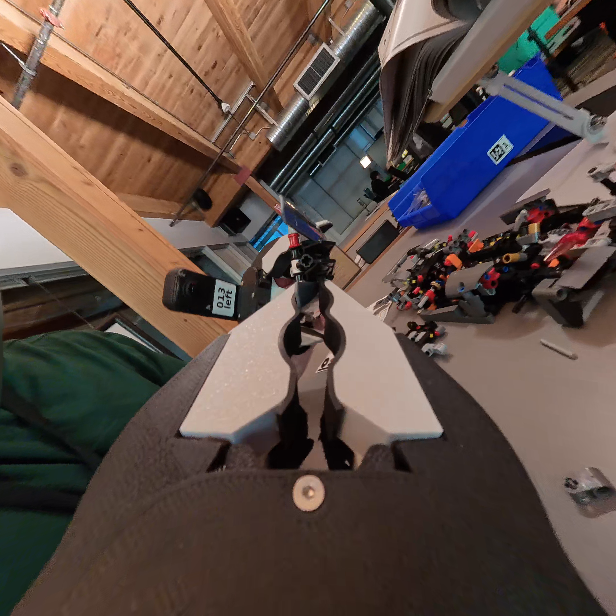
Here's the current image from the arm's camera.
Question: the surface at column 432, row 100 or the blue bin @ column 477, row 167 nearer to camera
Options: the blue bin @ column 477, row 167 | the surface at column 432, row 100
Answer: the surface at column 432, row 100

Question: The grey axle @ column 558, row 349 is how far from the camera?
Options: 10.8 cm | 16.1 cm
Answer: 16.1 cm

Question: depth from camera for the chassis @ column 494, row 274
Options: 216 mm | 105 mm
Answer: 216 mm

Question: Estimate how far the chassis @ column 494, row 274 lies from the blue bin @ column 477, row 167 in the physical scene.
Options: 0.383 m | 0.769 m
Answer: 0.383 m

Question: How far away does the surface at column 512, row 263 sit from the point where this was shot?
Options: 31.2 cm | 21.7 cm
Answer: 21.7 cm

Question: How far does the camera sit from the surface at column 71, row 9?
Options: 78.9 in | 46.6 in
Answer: 78.9 in

